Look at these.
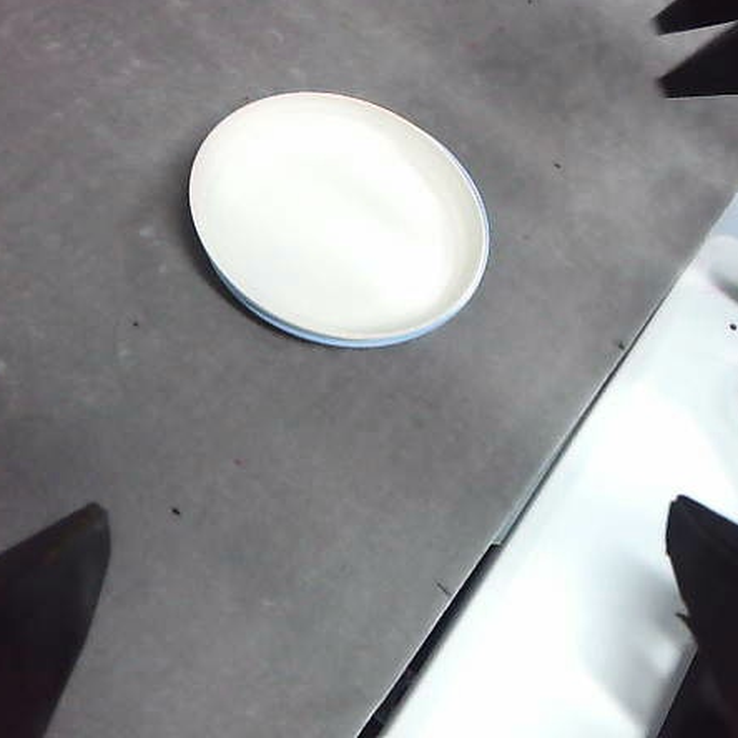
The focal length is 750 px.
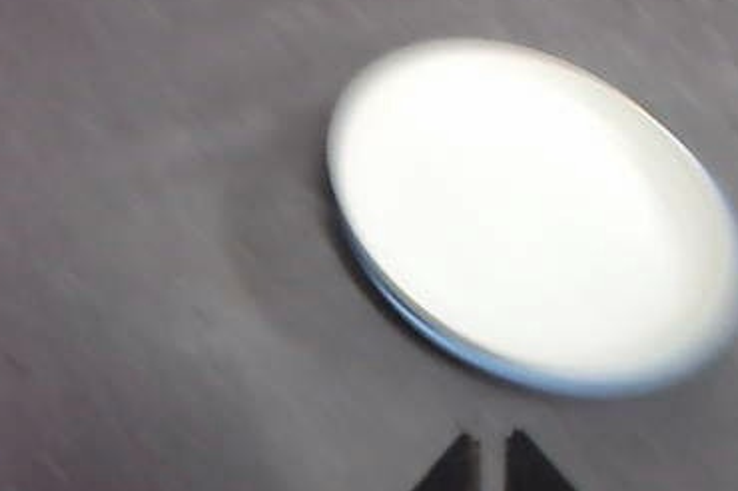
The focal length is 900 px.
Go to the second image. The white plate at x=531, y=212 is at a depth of 47.6 cm.
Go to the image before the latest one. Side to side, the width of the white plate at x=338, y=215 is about 21.1 cm.
